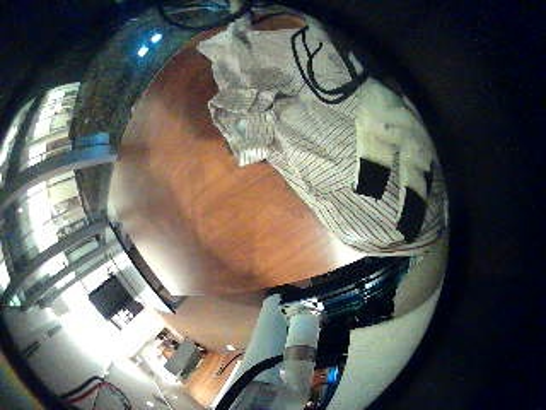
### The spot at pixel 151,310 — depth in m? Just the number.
4.66

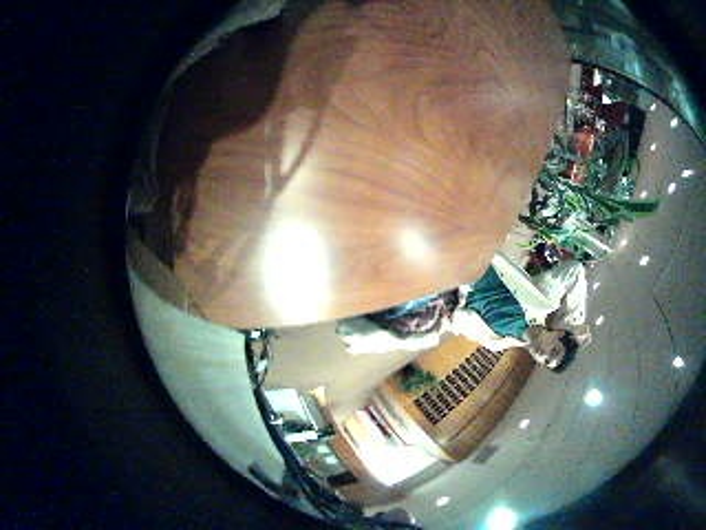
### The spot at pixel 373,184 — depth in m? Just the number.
0.10

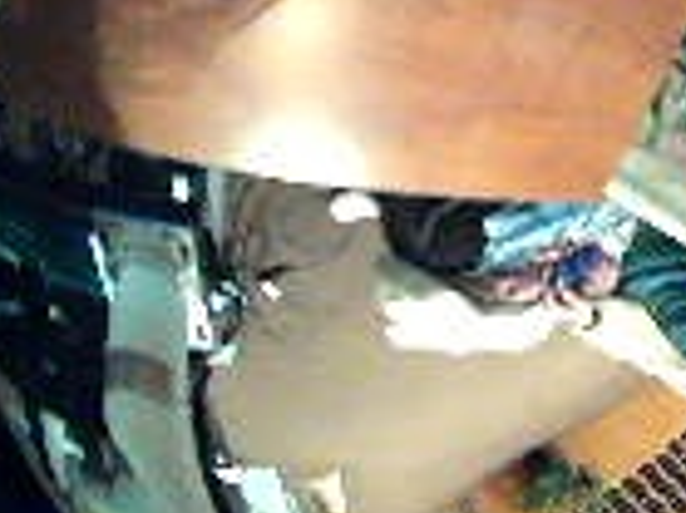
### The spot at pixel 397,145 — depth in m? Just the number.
0.33

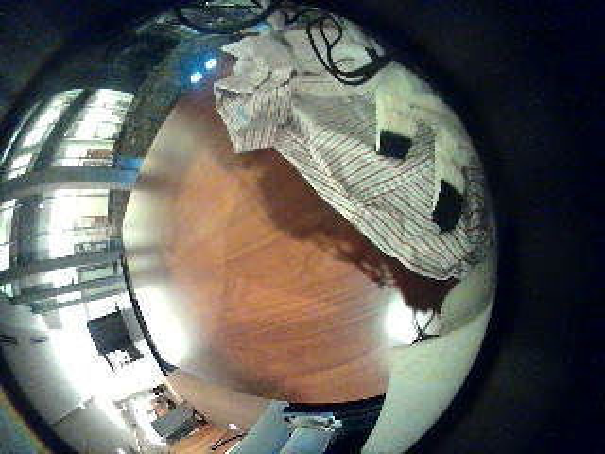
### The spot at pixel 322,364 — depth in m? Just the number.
0.11

